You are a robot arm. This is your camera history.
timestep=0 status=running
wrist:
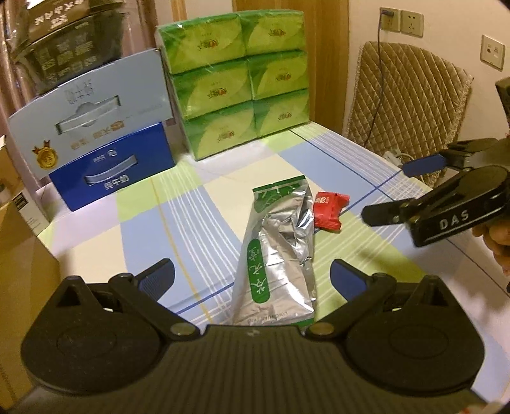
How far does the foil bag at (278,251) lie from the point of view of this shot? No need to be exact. 9 inches.
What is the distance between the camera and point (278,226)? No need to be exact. 10 inches.
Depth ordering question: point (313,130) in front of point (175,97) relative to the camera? No.
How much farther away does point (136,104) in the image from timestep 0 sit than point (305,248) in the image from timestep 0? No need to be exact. 3 inches.
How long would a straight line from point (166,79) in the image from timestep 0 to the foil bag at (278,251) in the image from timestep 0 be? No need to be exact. 12 inches.
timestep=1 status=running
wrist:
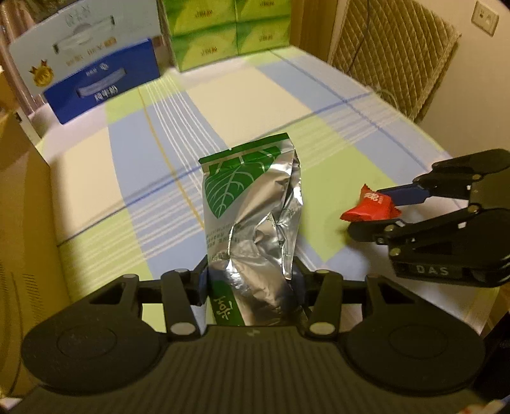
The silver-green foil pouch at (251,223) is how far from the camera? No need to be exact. 5 inches.
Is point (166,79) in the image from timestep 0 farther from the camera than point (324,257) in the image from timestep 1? Yes.
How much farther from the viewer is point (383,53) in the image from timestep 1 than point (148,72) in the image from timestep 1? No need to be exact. 10 inches.
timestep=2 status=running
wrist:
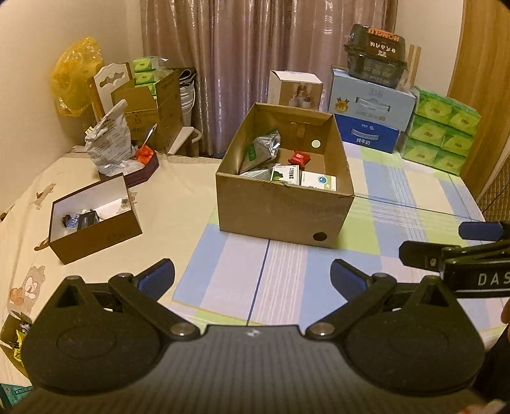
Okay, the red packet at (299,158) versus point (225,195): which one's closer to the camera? Point (225,195).
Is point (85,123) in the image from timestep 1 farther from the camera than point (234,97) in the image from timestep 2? No.
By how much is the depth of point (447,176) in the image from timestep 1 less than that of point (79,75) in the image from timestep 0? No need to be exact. 4 inches.
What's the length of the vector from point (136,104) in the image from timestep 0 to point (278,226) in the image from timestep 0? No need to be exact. 11 inches.
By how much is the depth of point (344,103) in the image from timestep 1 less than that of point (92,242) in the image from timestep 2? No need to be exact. 12 inches.
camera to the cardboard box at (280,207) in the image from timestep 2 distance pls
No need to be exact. 15 inches.
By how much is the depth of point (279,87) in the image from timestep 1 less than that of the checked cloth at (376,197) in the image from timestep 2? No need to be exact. 6 inches.
